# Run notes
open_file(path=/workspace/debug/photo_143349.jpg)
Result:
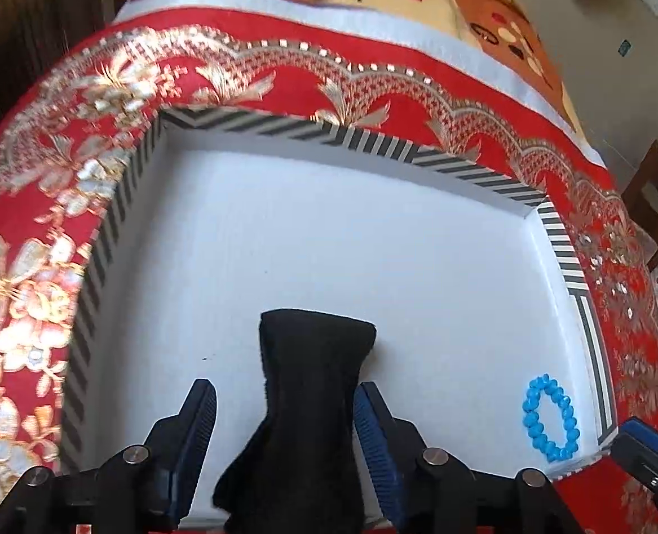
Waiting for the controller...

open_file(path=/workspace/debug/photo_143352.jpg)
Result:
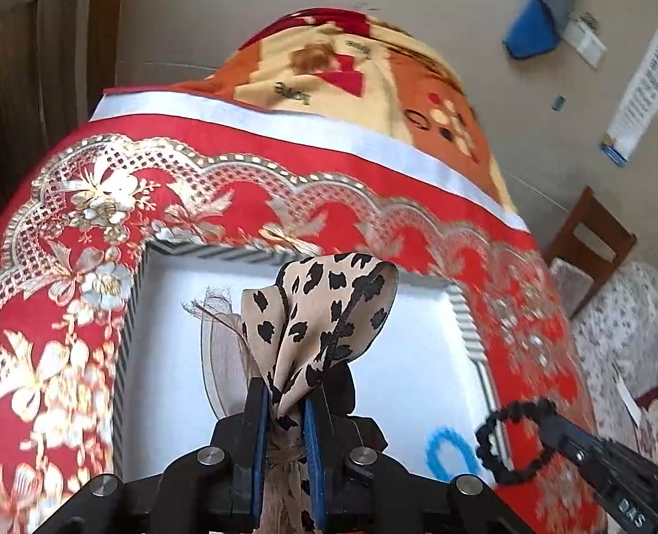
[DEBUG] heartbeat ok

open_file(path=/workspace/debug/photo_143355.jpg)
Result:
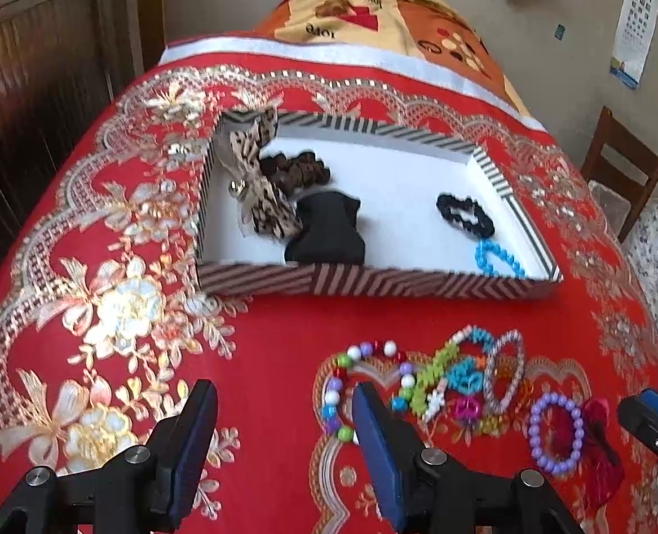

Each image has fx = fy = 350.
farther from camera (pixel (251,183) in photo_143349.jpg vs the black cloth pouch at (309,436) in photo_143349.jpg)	Pixel (251,183) in photo_143349.jpg.
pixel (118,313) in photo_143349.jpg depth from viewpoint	14.3 centimetres.
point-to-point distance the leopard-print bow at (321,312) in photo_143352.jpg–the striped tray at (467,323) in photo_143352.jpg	29.9 centimetres.
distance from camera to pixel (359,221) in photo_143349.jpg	22.7 centimetres.
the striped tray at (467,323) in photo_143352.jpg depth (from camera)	35.7 centimetres.
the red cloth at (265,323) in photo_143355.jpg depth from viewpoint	23.6 centimetres.
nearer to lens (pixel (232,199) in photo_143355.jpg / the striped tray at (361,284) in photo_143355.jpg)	The striped tray at (361,284) in photo_143355.jpg.
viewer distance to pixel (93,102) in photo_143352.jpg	54.5 centimetres.
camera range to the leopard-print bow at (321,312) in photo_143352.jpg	10.5 centimetres.
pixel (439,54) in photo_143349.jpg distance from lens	33.1 centimetres.
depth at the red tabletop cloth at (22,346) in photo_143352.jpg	19.1 centimetres.
